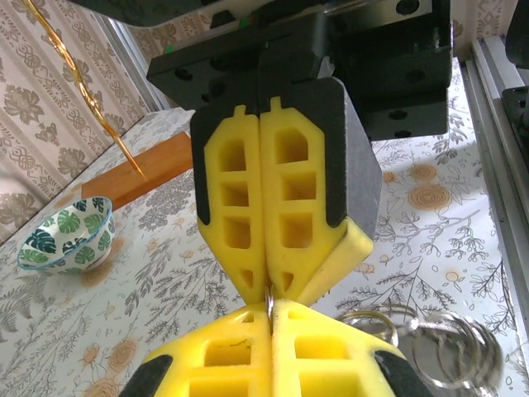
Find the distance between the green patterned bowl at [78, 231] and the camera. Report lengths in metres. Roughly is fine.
about 0.45 metres
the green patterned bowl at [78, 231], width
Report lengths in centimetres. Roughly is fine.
about 12 centimetres
